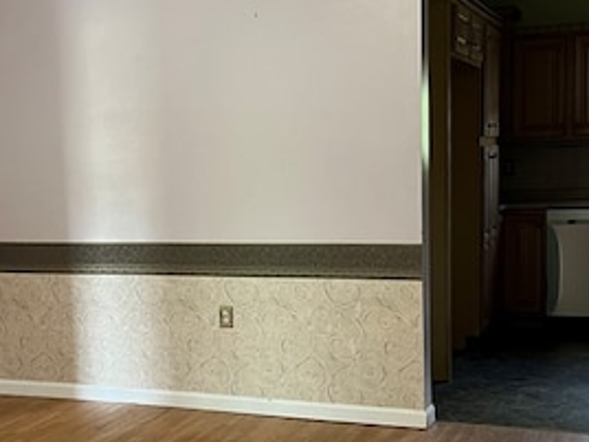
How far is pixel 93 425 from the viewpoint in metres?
4.57

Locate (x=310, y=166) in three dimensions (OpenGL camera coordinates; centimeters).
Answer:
(7, 25, -462)

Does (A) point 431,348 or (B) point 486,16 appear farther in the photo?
(B) point 486,16

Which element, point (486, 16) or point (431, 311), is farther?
point (486, 16)

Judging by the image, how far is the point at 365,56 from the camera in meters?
4.52

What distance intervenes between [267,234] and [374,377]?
0.82 m

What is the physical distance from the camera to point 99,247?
4995 mm

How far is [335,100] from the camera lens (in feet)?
15.0

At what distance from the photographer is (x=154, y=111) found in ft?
15.9

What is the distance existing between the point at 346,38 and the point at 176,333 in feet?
5.30

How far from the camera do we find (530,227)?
7.06m

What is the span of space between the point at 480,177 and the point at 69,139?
2542mm

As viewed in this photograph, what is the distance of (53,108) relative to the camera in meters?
5.03

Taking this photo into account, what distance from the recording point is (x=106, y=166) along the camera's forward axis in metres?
4.96

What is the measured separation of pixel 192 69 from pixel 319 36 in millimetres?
635

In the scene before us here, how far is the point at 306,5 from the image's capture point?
4.57 metres

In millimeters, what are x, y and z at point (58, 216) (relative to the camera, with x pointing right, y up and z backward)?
(-1212, 24, -5064)

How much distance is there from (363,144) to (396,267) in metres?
0.57

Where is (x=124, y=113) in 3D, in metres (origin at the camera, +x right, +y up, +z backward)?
(-0.84, 0.53, -4.90)

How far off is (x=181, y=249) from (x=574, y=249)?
3160 millimetres

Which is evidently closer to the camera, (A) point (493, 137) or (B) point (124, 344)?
(B) point (124, 344)
